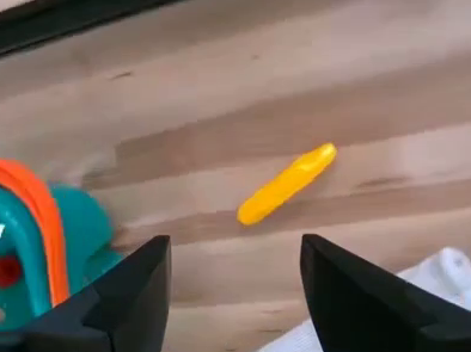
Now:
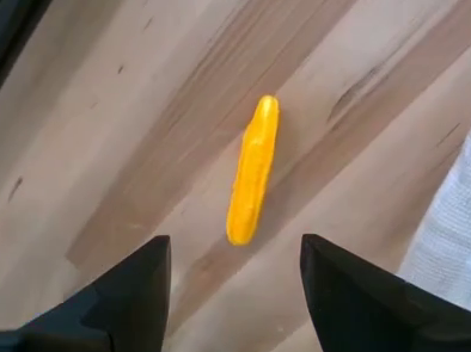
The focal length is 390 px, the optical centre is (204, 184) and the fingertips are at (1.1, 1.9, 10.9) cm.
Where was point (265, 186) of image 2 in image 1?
[287, 199]
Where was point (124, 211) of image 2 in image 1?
[182, 146]
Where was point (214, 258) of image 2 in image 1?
[215, 220]
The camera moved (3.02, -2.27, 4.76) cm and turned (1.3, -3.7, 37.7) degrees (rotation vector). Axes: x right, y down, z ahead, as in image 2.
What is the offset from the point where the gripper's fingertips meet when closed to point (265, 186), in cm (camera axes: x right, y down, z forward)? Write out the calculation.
In image 1: (287, 199)
Lens distortion: small
Corrected for the turn = (287, 199) rotated by (-1.3, 3.7, -37.7) degrees = (306, 145)
Disparity in x = 306 - 265 = 41 px
Pixels from centre = 306 - 204 = 102 px
Depth = (focal length * move right - pixels from centre * move ahead) / disparity = (390 * 3.02 - 102 * 4.76) / 41 = (1177.8 - 485.52) / 41 = 692.28 / 41 = 16.9 cm
Right of the camera = (x - centre x) * depth / focal length = (265 - 204) * 16.9 / 390 = 2.6 cm
Down from the camera = (y - centre y) * depth / focal length = (186 - 184) * 16.9 / 390 = 0.1 cm
From the fingertips = (right, down, depth) - fingertips = (2.6, 0.1, 16.9) - (1.1, 1.9, 10.9) = (1.5, -1.8, 6.0) cm
Between the fingers? no
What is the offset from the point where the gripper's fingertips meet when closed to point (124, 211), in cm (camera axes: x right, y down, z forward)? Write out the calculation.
In image 1: (182, 146)
Lens distortion: small
Corrected for the turn = (182, 146) rotated by (-1.3, 3.7, -37.7) degrees = (190, 168)
Disparity in x = 190 - 124 = 66 px
Pixels from centre = 190 - 204 = -14 px
Depth = (focal length * move right - pixels from centre * move ahead) / disparity = (390 * 3.02 - (-14) * 4.76) / 66 = (1177.8 - (-66.64)) / 66 = 1244.44 / 66 = 18.9 cm
Right of the camera = (x - centre x) * depth / focal length = (124 - 204) * 18.9 / 390 = -3.9 cm
Down from the camera = (y - centre y) * depth / focal length = (211 - 184) * 18.9 / 390 = 1.3 cm
From the fingertips = (right, down, depth) - fingertips = (-3.9, 1.3, 18.9) - (1.1, 1.9, 10.9) = (-5.0, -0.6, 8.0) cm
Between the fingers? no
